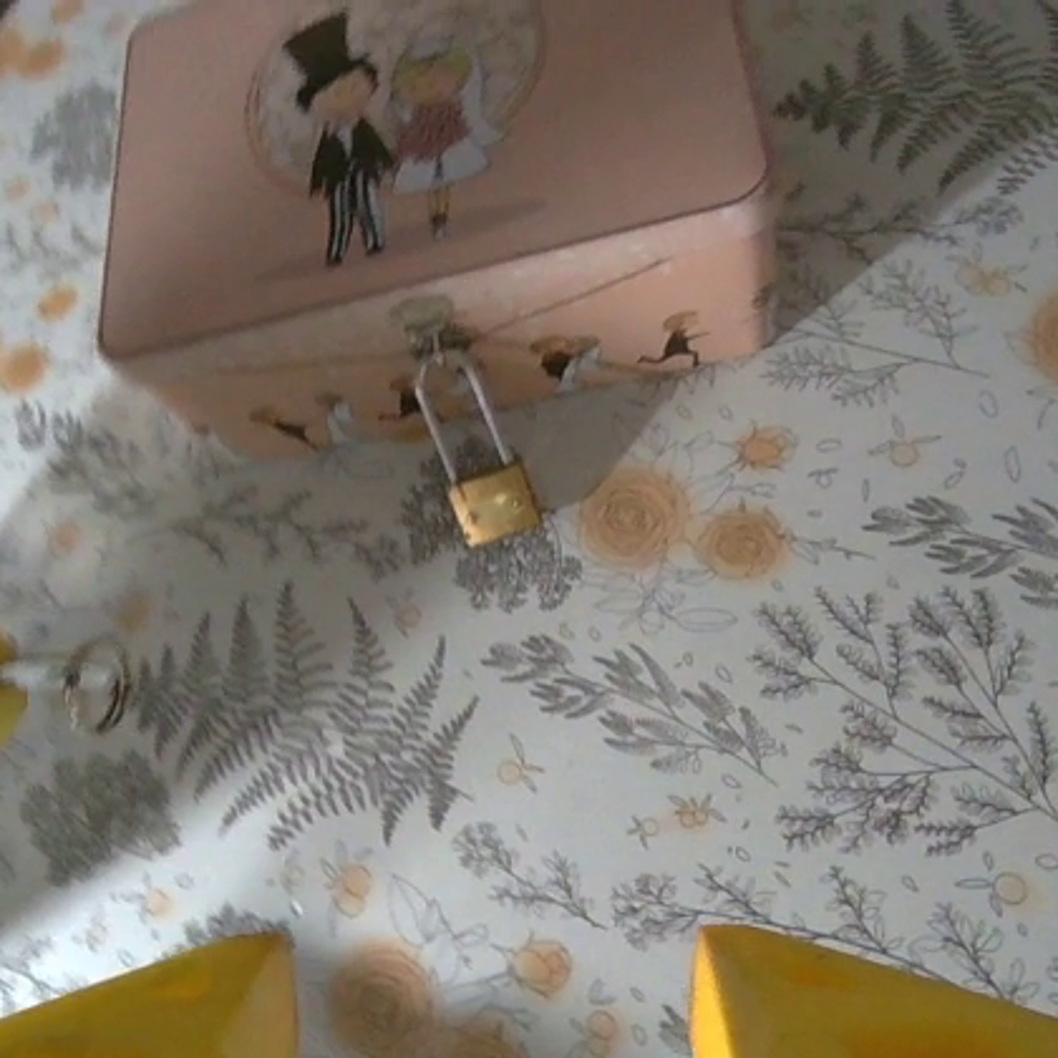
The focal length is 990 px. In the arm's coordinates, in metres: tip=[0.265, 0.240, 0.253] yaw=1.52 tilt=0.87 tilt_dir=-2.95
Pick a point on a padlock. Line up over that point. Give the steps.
Padlock: at (487, 494)
Where the gripper would land: (699, 1002)
Error right in the image: about -0.058 m
Error up in the image: about 0.174 m
Image right, in the arm's axes = (cos(yaw), sin(yaw)) = (cos(1.52), sin(1.52)) = (0.051, 0.999)
Image up, in the arm's axes = (-sin(yaw), cos(yaw)) = (-0.999, 0.051)
Move = error right * image right + error up * image up = -0.058 * (0.051, 0.999) + 0.174 * (-0.999, 0.051) = (-0.177, -0.049) m
New position = tip + move = (0.265, 0.240) + (-0.177, -0.049) = (0.088, 0.191) m
Distance to move = sqrt((-0.177)^2 + (-0.049)^2) = 0.184 m
Lined up before moving (within 0.02 m)? 0.184 >= 0.02, so no
